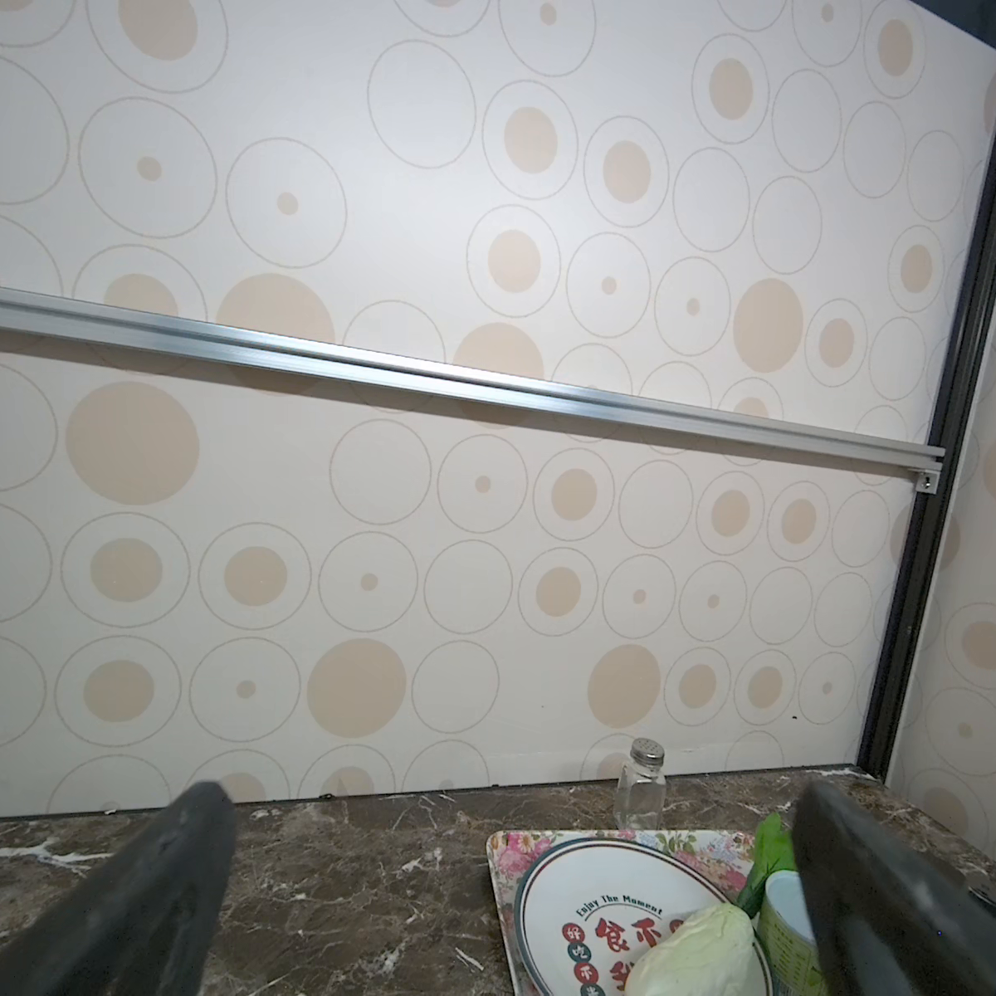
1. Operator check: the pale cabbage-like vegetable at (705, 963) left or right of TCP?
Right.
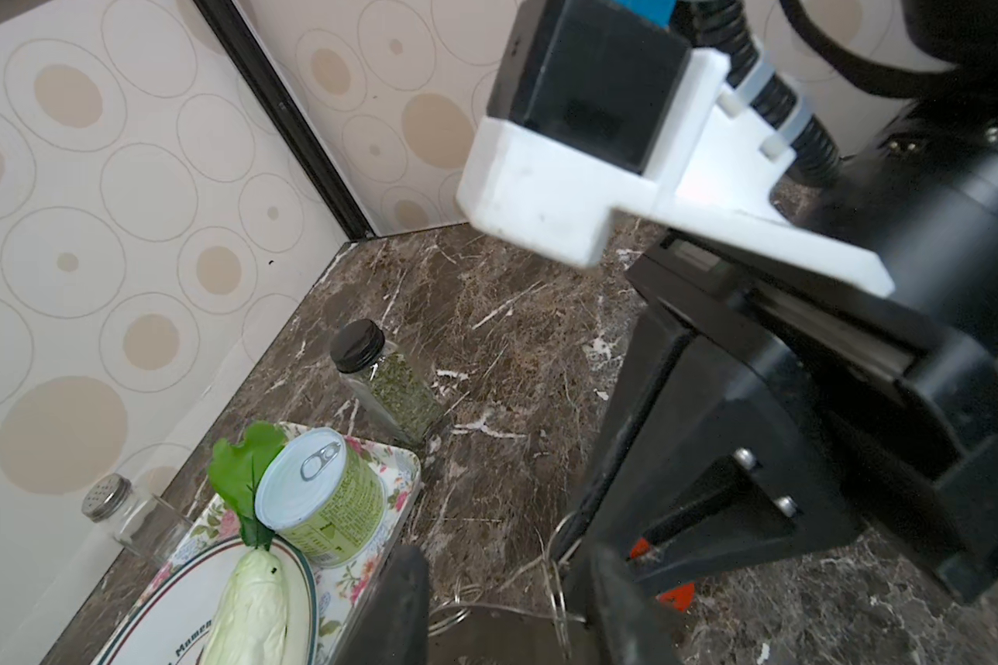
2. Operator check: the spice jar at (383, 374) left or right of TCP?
Left.
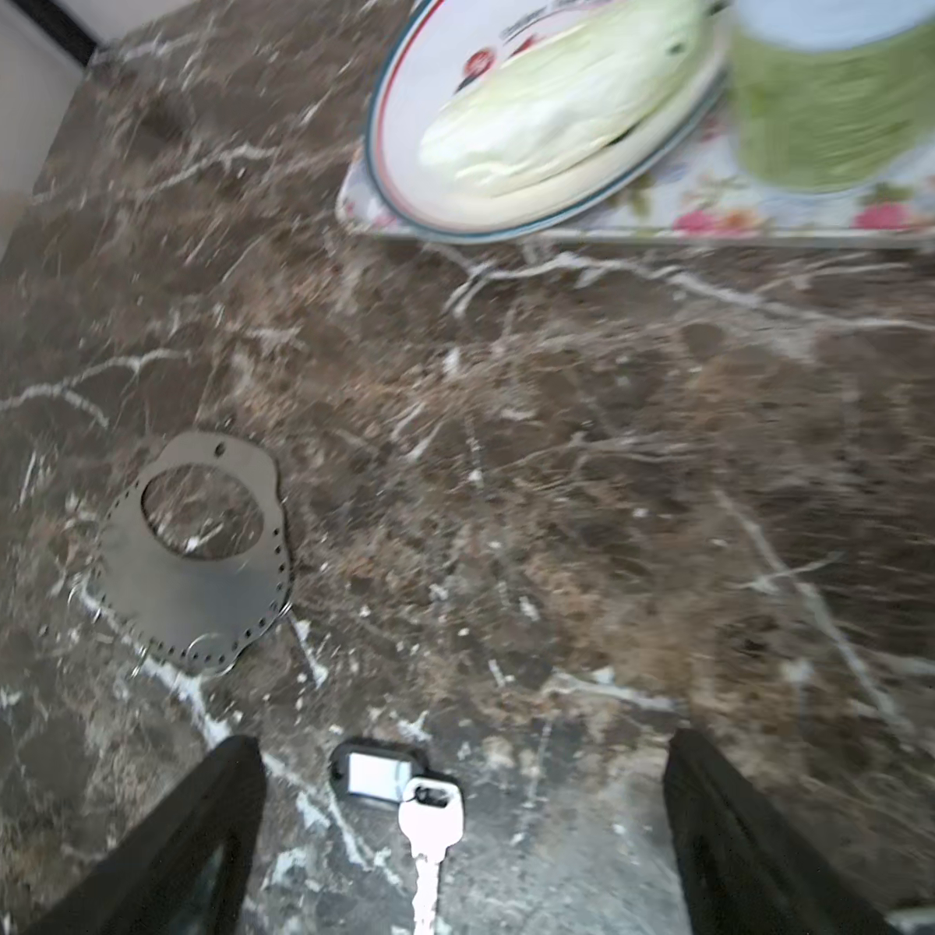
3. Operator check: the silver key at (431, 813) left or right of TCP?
Left.
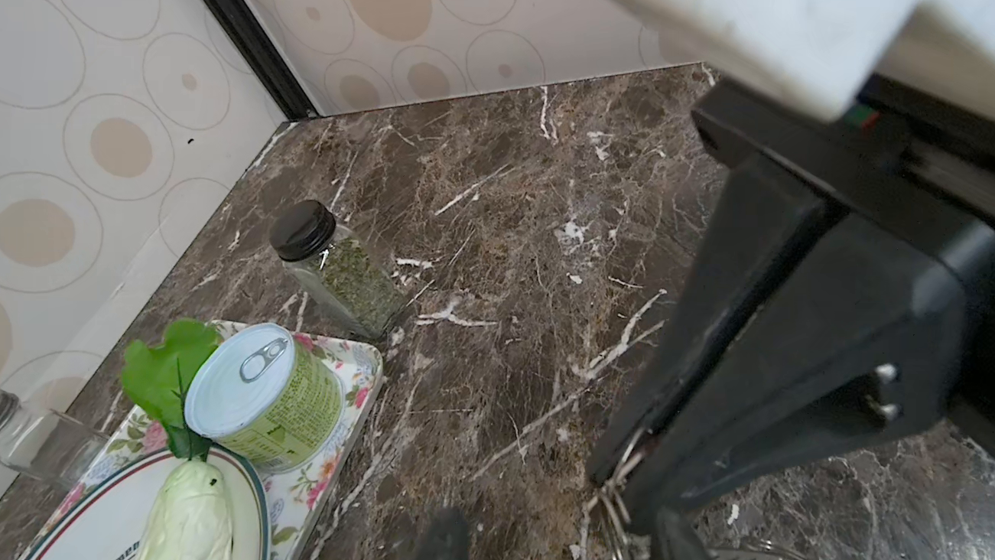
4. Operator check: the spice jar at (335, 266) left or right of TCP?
Left.
